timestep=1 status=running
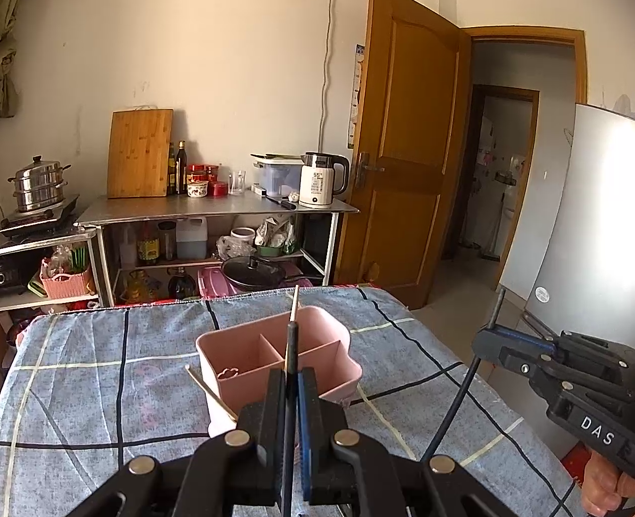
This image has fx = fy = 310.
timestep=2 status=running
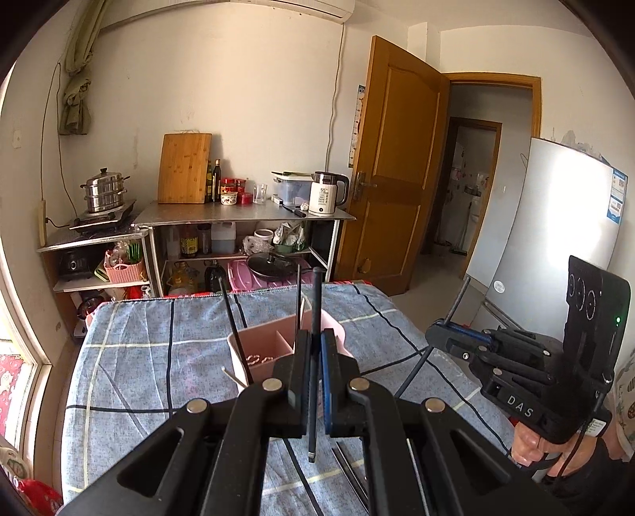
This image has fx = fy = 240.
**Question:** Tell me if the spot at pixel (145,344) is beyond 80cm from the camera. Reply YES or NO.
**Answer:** NO

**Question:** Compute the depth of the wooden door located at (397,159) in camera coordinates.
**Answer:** around 140.5cm

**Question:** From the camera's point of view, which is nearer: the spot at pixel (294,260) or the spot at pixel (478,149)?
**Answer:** the spot at pixel (294,260)

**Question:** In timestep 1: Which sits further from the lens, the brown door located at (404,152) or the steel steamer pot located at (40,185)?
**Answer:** the brown door

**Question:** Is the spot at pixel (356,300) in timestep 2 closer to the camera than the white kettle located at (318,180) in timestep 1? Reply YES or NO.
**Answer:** YES

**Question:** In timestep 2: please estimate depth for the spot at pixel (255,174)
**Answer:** around 144.7cm

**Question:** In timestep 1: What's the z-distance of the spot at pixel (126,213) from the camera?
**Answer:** around 102.1cm

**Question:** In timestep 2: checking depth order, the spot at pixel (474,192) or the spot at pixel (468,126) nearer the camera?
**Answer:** the spot at pixel (468,126)

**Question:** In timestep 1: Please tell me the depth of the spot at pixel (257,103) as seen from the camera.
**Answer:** around 143.3cm

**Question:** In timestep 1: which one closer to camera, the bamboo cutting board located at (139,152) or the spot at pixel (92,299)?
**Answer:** the spot at pixel (92,299)

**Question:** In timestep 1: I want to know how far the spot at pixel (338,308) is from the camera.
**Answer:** around 60.5cm

